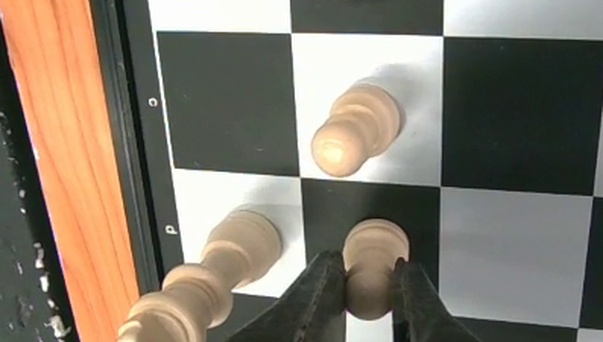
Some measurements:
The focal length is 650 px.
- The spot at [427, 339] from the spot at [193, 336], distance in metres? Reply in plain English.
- Close to 0.060 m.
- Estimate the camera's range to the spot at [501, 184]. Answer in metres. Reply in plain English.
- That's 0.149 m.
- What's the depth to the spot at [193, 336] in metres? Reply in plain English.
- It's about 0.135 m away.
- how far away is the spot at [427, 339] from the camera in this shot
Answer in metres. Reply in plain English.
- 0.090 m from the camera.
